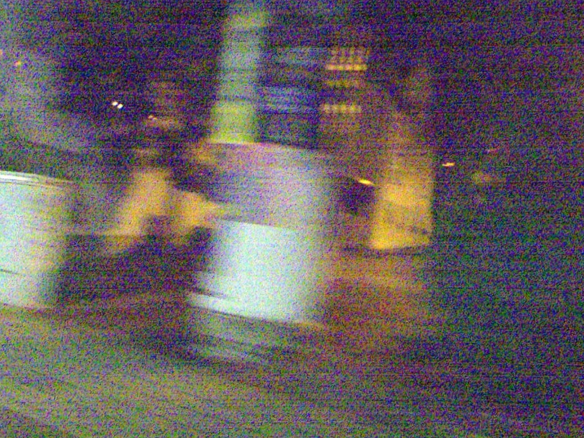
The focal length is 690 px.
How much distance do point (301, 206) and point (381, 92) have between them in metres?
21.0

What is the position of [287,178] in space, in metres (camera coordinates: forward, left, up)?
(7.54, 0.05, 0.43)

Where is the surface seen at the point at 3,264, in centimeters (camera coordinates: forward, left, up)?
(853, 359, -55)

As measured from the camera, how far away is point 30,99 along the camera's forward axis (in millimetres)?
11576

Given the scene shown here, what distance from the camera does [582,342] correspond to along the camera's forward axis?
553cm

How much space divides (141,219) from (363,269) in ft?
21.8

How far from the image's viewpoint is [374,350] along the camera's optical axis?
8.36 meters

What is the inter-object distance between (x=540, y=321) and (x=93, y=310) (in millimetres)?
5953

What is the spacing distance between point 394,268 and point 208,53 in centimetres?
1234

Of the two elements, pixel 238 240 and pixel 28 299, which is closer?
pixel 238 240

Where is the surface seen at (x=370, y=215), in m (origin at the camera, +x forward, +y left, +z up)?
(27.27, -3.11, 0.13)

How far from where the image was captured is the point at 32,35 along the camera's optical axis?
1164 centimetres

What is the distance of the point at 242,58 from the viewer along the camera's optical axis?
7809mm

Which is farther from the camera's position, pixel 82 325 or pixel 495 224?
pixel 82 325

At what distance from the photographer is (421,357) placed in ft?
26.9

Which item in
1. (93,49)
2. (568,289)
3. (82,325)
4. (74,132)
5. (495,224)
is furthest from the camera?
(74,132)

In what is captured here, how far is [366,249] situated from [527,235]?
836 inches

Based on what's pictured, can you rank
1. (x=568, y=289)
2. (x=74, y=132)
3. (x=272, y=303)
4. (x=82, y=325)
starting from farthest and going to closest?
(x=74, y=132)
(x=82, y=325)
(x=272, y=303)
(x=568, y=289)

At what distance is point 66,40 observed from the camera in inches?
484

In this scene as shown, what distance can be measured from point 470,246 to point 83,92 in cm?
844

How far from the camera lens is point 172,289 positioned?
36.0ft

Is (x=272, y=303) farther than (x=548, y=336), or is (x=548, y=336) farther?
(x=272, y=303)

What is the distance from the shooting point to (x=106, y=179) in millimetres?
13377
